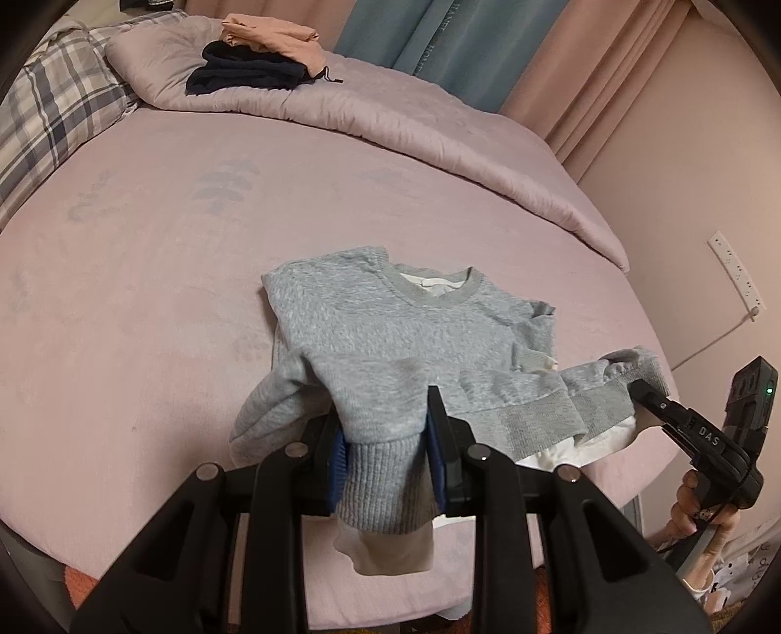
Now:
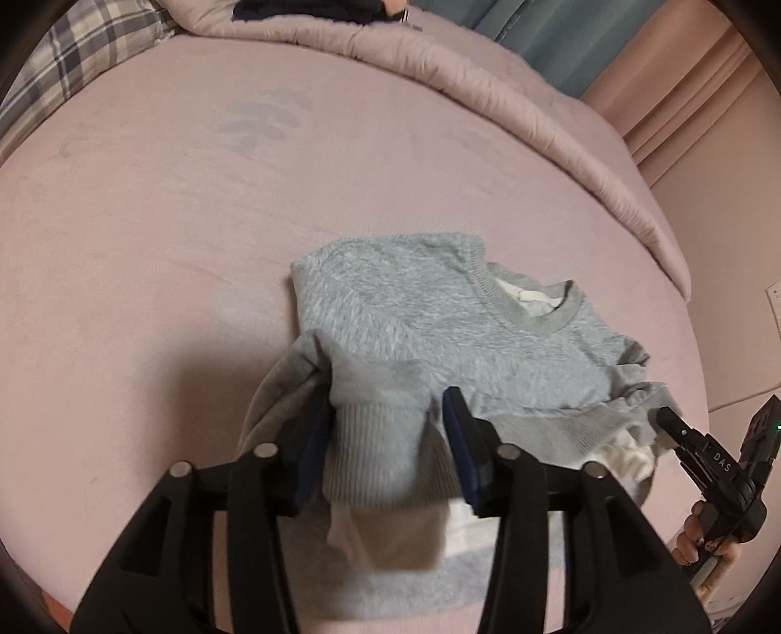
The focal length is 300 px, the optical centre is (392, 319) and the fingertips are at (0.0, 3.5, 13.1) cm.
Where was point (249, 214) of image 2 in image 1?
[226, 253]
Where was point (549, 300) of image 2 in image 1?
[451, 283]
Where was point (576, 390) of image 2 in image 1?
[482, 341]
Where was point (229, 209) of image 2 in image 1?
[212, 253]
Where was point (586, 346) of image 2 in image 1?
[491, 312]
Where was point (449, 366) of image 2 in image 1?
[366, 326]
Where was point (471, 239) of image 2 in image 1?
[376, 249]
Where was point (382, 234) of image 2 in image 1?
[315, 255]
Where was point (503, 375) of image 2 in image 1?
[410, 331]
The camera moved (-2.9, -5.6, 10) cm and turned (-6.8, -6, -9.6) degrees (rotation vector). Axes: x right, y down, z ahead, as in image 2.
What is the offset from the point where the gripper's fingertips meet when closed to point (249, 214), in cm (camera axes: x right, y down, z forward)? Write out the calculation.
Match in image 1: (226, 253)
Lens distortion: too large to triangulate
Depth by eye ≈ 18.5 cm
Right of the camera ≈ -10.0 cm
Down from the camera ≈ -7.4 cm
From the fingertips = (right, down, depth) − fingertips = (-10.0, -7.4, 18.5) − (0.0, 3.5, 13.1) = (-10.0, -10.9, 5.4) cm
Would closing now pinch that exact spot? no
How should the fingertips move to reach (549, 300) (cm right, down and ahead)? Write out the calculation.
Match in image 1: (451, 283)
Lens distortion: too large to triangulate
Depth by eye ≈ 26.3 cm
Right of the camera ≈ 15.3 cm
Down from the camera ≈ -1.8 cm
From the fingertips = (right, down, depth) − fingertips = (15.3, -1.8, 26.3) − (0.0, 3.5, 13.1) = (15.3, -5.3, 13.2) cm
Would closing now pinch that exact spot? no
